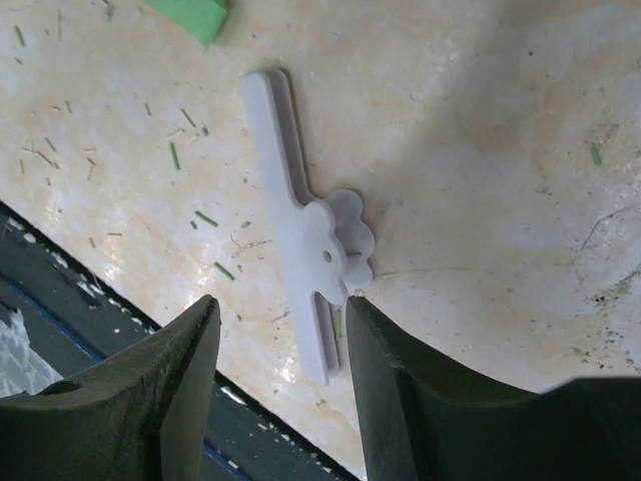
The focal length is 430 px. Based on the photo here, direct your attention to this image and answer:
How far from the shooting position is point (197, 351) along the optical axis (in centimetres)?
10.9

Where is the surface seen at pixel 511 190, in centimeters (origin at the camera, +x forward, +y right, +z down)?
(15.7, 6.7, -1.8)

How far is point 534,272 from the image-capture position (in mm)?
164

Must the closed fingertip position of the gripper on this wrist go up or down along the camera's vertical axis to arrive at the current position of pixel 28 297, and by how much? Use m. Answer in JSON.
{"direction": "down", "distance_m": 0.024}

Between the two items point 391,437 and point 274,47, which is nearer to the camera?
point 391,437

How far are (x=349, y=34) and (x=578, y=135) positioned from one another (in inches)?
3.37

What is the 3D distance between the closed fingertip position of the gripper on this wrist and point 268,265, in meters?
0.070

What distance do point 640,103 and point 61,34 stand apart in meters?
0.256

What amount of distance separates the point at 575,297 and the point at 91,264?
27.5 centimetres

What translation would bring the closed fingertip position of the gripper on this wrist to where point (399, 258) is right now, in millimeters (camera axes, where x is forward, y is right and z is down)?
(37, 45, -14)

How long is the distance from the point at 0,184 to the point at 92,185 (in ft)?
0.337

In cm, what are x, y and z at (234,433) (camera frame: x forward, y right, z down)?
(27.7, -5.6, 12.5)

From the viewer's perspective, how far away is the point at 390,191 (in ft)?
0.578

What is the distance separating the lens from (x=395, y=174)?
17.3cm

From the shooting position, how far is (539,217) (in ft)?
0.513

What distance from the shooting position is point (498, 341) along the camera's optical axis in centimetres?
18.0

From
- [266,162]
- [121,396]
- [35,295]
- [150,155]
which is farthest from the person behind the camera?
[35,295]

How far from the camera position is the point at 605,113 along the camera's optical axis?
13.8 centimetres

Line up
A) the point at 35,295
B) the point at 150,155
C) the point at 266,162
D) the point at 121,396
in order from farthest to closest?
1. the point at 35,295
2. the point at 150,155
3. the point at 266,162
4. the point at 121,396

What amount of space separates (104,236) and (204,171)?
0.100m

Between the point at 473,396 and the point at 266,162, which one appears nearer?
the point at 473,396

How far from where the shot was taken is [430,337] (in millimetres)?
193

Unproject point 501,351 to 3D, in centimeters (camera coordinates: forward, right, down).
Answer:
(18.1, 7.4, 4.5)

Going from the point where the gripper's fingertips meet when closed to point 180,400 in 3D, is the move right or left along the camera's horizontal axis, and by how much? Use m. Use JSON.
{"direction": "left", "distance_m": 0.018}

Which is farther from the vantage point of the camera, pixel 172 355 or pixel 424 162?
pixel 424 162

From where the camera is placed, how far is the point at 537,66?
0.140 metres

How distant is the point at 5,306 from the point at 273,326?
0.864ft
